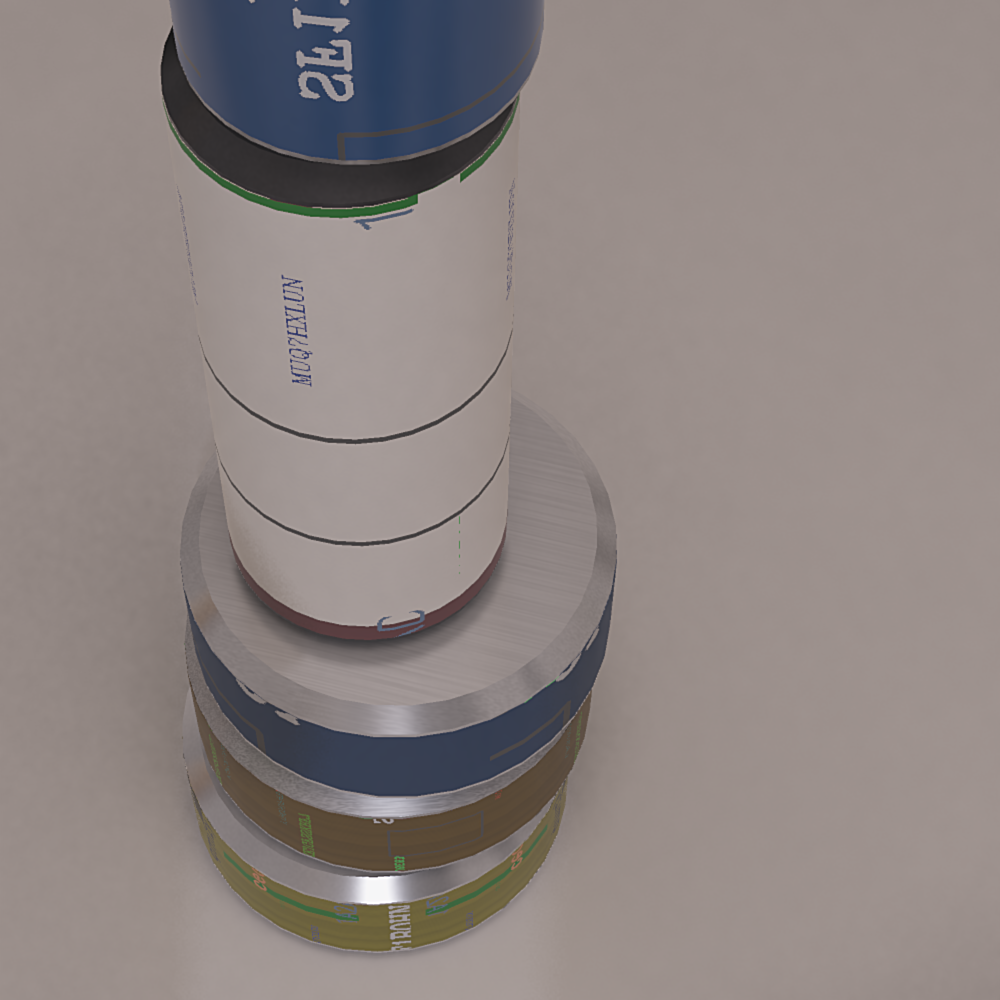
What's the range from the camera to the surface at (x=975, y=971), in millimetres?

Around 526 mm

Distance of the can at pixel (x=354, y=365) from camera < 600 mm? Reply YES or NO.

YES

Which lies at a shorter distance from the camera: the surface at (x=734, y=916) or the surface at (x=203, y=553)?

The surface at (x=203, y=553)

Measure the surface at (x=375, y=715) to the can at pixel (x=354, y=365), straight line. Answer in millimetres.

Around 94 mm

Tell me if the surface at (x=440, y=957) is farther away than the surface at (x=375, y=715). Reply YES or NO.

YES

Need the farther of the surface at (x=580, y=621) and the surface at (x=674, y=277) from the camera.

The surface at (x=674, y=277)

